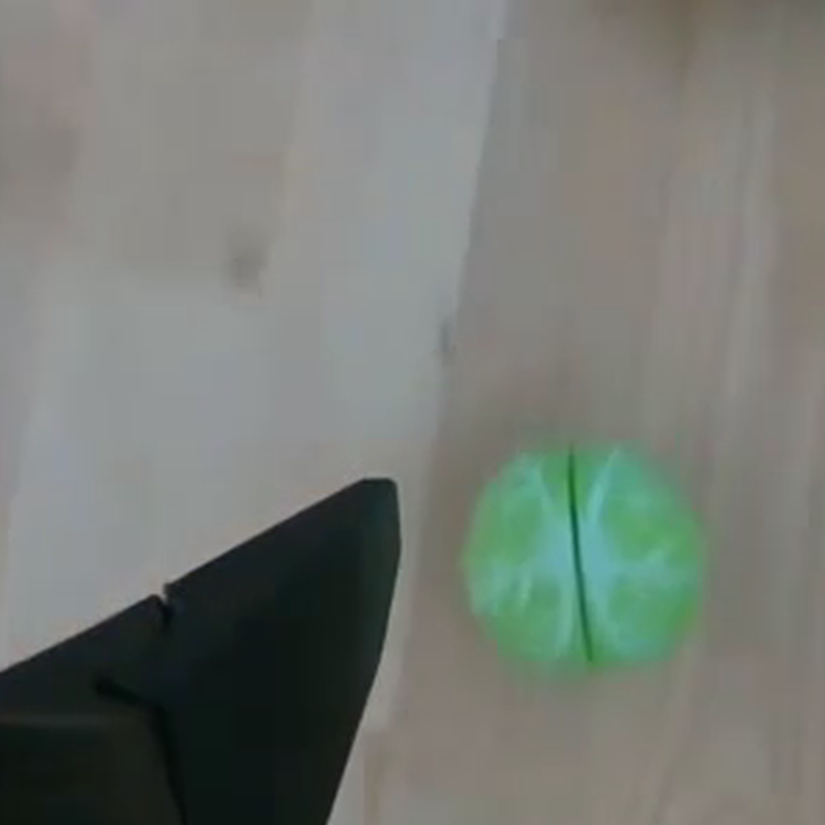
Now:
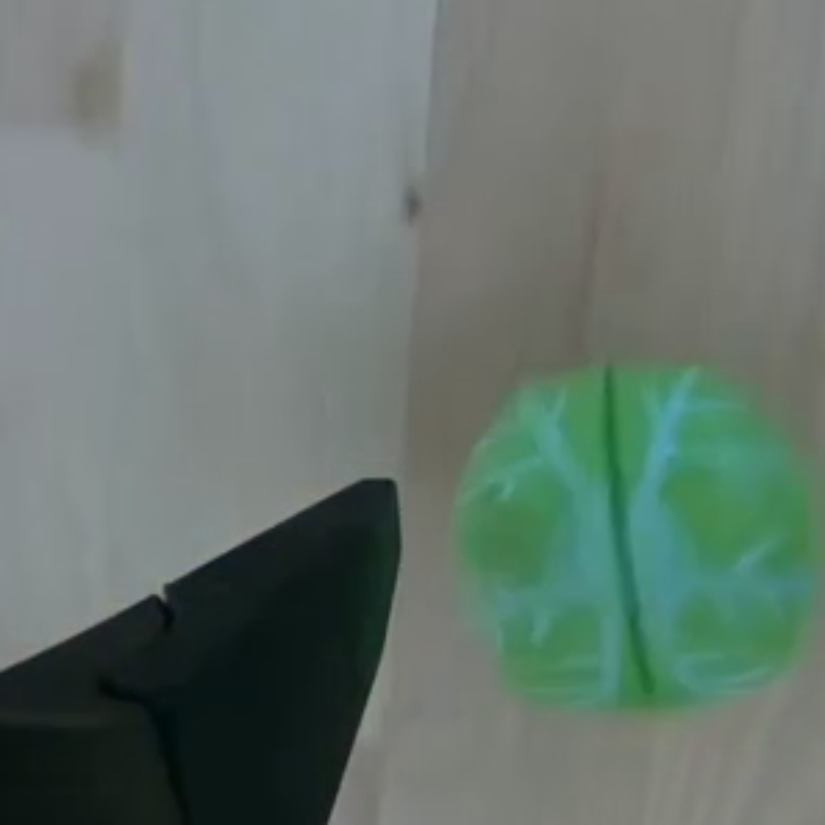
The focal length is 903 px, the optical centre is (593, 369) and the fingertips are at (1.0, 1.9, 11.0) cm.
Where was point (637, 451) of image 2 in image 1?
[586, 490]
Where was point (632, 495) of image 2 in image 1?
[583, 517]
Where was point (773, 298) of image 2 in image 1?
[678, 418]
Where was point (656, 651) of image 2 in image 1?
[596, 618]
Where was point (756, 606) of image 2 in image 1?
[660, 593]
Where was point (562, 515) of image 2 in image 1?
[539, 525]
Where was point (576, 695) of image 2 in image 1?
[541, 658]
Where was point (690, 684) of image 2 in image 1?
[617, 645]
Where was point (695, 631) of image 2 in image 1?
[621, 606]
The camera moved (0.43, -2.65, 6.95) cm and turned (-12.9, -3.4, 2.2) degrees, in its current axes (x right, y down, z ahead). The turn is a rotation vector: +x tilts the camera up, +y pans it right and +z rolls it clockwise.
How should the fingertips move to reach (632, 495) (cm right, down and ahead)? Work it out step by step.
Match in image 1: (583, 517)
Lens distortion: small
Without the rotation = (583, 517) rotated by (12.9, 3.4, -2.2) degrees = (638, 312)
Disparity in y = 312 - 495 = -183 px
Pixels from centre = 312 - 369 = -57 px
Depth = (focal length * move down - pixels from centre * move ahead) / disparity = (903 * (-2.65) - (-57) * 6.95) / (-183) = (-2392.95 - (-396.15)) / (-183) = -1996.8 / (-183) = 10.9 cm
Right of the camera = (x - centre x) * depth / focal length = (632 - 593) * 10.9 / 903 = 0.5 cm
Down from the camera = (y - centre y) * depth / focal length = (495 - 369) * 10.9 / 903 = 1.5 cm
Offset = (right, down, depth) - fingertips = (0.5, 1.5, 10.9) - (1.0, 1.9, 11.0) = (-0.5, -0.4, -0.1) cm
Is that point where the fingertips would close? yes
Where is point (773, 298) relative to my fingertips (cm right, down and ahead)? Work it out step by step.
Match in image 1: (678, 418)
Lens distortion: small
Without the rotation = (678, 418) rotated by (12.9, 3.4, -2.2) degrees = (732, 208)
Disparity in y = 208 - 298 = -90 px
Pixels from centre = 208 - 369 = -161 px
Depth = (focal length * move down - pixels from centre * move ahead) / disparity = (903 * (-2.65) - (-161) * 6.95) / (-90) = (-2392.95 - (-1118.95)) / (-90) = -1274 / (-90) = 14.2 cm
Right of the camera = (x - centre x) * depth / focal length = (773 - 593) * 14.2 / 903 = 2.8 cm
Down from the camera = (y - centre y) * depth / focal length = (298 - 369) * 14.2 / 903 = -1.1 cm
Offset = (right, down, depth) - fingertips = (2.8, -1.1, 14.2) - (1.0, 1.9, 11.0) = (1.8, -3.0, 3.2) cm
Is that point where the fingertips would close? no
